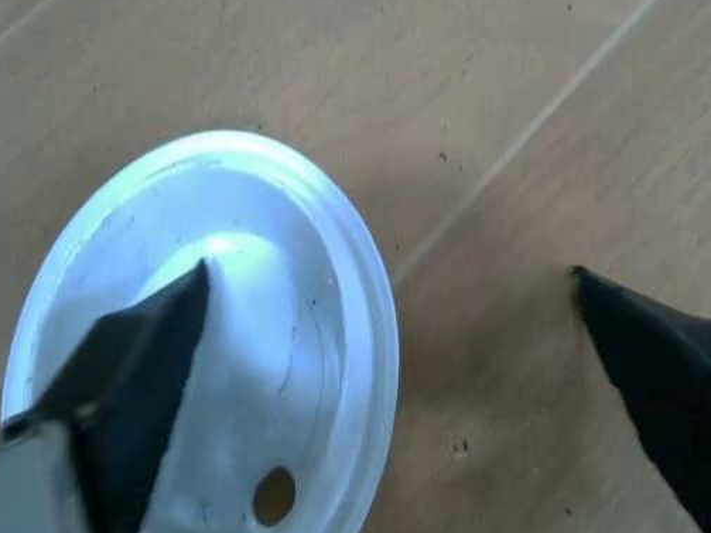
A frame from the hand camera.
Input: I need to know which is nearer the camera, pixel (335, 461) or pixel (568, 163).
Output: pixel (335, 461)
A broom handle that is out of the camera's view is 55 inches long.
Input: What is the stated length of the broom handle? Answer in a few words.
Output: 55 inches
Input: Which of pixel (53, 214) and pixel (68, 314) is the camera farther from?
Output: pixel (53, 214)
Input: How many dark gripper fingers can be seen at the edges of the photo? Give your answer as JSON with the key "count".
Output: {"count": 2}
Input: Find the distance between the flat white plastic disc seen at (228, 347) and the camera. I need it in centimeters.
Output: 13.3
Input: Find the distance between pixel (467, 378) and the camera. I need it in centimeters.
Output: 13.0
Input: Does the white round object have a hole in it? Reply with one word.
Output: Yes
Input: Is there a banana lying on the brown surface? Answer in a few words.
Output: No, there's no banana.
